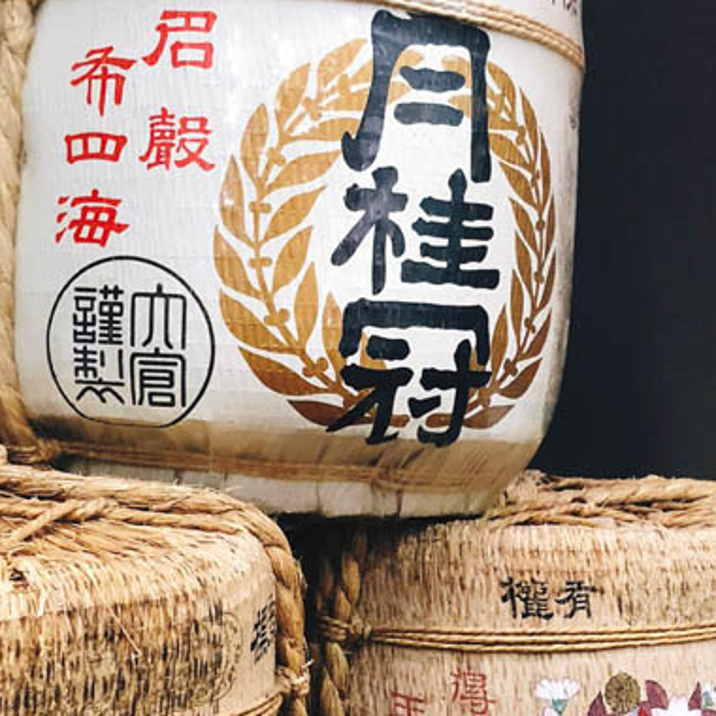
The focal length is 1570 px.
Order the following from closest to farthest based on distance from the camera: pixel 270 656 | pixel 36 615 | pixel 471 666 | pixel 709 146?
pixel 36 615 → pixel 270 656 → pixel 471 666 → pixel 709 146

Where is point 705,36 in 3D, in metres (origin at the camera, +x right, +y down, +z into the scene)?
(0.42, -0.39, 1.94)

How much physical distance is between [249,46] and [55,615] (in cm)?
53

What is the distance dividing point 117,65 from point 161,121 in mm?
60

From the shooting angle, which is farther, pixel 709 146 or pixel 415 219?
pixel 709 146

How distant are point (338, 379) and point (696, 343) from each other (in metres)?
0.82

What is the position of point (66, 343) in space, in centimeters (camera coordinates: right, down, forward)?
(-23, -1, 126)

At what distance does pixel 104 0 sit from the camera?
127 centimetres

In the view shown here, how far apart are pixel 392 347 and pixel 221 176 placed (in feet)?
0.61

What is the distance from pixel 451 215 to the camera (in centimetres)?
127

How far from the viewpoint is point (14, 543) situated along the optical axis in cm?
95

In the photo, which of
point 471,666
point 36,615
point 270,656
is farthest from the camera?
point 471,666

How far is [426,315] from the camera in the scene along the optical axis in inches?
49.5

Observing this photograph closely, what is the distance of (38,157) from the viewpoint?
129 cm

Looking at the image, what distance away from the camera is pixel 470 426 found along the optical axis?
4.27 feet

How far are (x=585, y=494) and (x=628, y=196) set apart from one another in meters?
0.59

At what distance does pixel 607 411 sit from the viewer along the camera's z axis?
1953 millimetres

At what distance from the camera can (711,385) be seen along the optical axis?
1920 mm

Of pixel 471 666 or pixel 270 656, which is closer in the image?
pixel 270 656

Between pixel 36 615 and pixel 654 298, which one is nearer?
pixel 36 615

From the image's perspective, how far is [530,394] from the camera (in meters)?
1.37

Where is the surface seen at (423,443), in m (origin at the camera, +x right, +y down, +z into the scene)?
(0.05, 0.07, 1.28)

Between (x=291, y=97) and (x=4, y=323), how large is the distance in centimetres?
30
